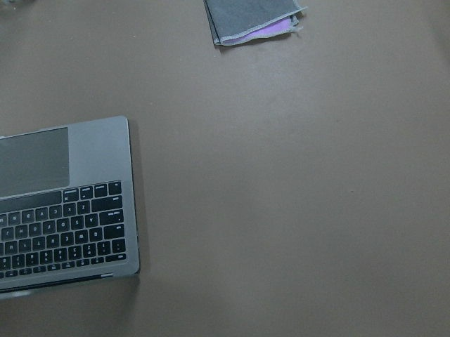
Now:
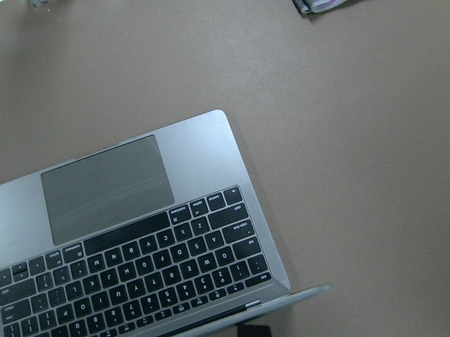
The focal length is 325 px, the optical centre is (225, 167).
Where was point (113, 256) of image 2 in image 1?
[14, 218]
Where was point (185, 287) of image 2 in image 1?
[60, 252]
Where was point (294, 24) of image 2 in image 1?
[206, 53]
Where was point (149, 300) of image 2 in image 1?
[32, 256]
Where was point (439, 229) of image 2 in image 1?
[270, 246]
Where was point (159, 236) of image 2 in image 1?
[51, 209]
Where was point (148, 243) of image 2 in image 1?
[42, 213]
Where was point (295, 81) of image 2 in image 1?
[193, 102]
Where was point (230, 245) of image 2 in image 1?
[102, 227]
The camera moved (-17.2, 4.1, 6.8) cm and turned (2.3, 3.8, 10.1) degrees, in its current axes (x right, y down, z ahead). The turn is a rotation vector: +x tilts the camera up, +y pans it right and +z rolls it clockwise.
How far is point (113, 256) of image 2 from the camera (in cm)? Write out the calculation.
Same point in image 1: (14, 218)
Lens distortion: small
With the camera's turn undone = (14, 218) rotated by (-2.3, -3.8, -10.1) degrees = (-6, 274)
Parallax in x = -6 − 113 = -119 px
Pixels from centre = -6 − 225 = -231 px
Depth = (focal length × move right − pixels from centre × move ahead) / parallax = (325 × (-17.2) − (-231) × 6.8) / (-119) = (-5590 − (-1570.8)) / (-119) = -4019.2 / (-119) = 33.8 cm
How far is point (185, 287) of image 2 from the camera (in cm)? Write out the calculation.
Same point in image 1: (60, 252)
Lens distortion: small
With the camera's turn undone = (60, 252) rotated by (-2.3, -3.8, -10.1) degrees = (49, 300)
Parallax in x = 49 − 185 = -136 px
Pixels from centre = 49 − 225 = -176 px
Depth = (focal length × move right − pixels from centre × move ahead) / parallax = (325 × (-17.2) − (-176) × 6.8) / (-136) = (-5590 − (-1196.8)) / (-136) = -4393.2 / (-136) = 32.3 cm
